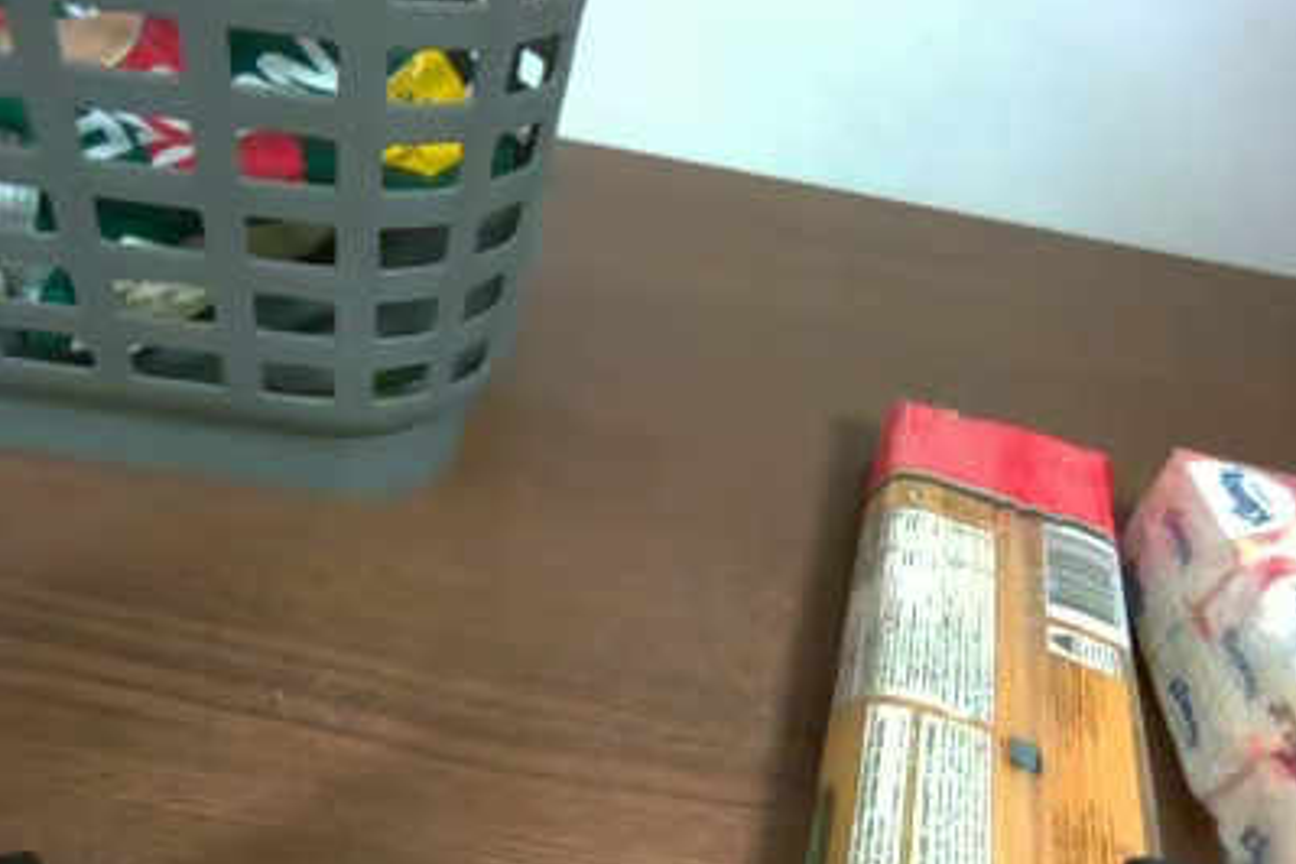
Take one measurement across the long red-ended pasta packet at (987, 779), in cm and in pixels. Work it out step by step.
Physical span ≈ 8.3 cm
Edge pixels: (826, 754), (1147, 805)
Span in the image = sqrt((1147 - 826)^2 + (805 - 754)^2) = 325 px
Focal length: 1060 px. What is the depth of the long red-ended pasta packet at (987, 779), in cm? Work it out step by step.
Distance from the camera = focal length * physical span / span in the image = 1060 * 8.3 / 325 = 27.1 cm
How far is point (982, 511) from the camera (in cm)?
33.6
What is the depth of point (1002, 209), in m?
0.59
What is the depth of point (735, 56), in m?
0.55
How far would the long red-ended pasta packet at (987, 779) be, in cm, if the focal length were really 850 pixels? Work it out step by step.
Distance from the camera = focal length * physical span / span in the image = 850 * 8.3 / 325 = 21.7 cm
